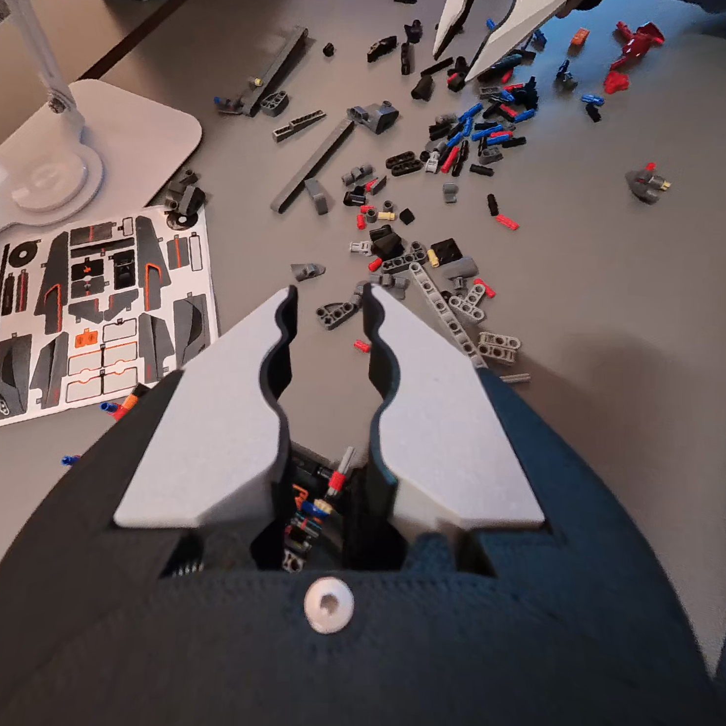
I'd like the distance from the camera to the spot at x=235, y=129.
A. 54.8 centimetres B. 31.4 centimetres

B.

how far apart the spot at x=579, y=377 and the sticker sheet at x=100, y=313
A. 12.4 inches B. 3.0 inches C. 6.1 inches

A.

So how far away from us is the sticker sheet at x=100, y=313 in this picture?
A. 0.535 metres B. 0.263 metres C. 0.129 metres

B.

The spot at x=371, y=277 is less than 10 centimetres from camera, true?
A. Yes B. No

B.

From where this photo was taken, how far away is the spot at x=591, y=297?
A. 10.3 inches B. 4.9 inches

A.

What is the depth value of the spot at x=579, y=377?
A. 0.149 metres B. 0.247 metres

B.

